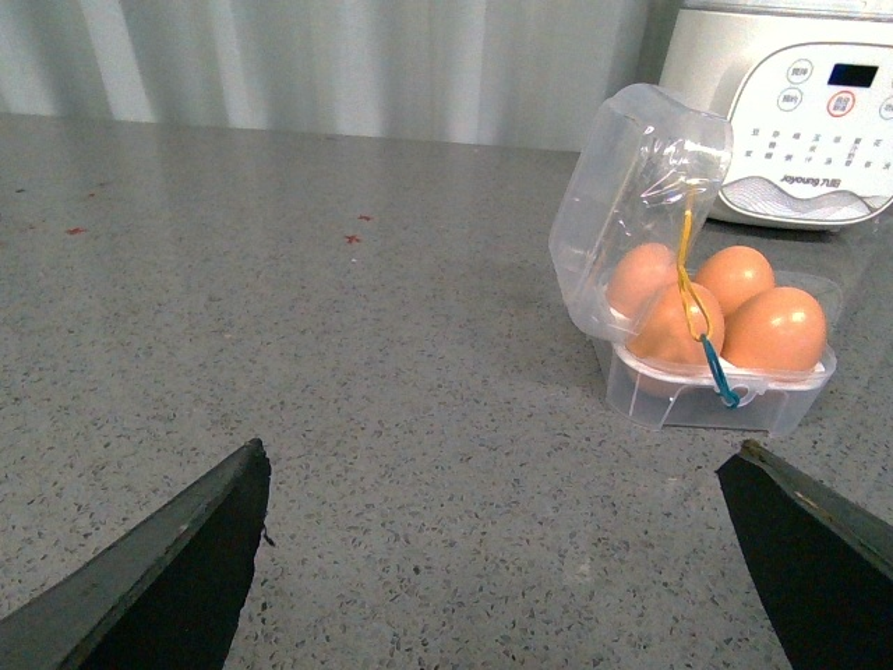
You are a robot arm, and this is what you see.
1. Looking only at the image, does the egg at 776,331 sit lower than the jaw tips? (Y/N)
N.
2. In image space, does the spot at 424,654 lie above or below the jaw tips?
Below.
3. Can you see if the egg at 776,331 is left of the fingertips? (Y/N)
N.
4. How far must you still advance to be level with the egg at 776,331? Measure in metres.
~0.136 metres.
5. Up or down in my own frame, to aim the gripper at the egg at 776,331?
Down.
